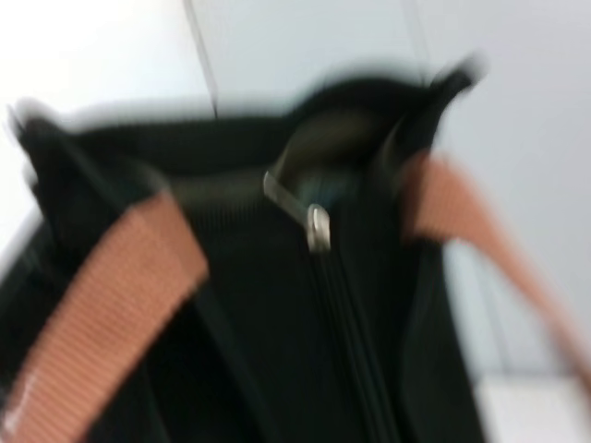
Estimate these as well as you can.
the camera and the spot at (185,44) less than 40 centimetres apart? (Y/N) N
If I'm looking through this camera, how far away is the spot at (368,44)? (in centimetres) 66.3 centimetres
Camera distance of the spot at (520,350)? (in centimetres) 79.8 centimetres
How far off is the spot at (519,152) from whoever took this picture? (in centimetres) 72.6 centimetres
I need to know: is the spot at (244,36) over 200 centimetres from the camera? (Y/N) N
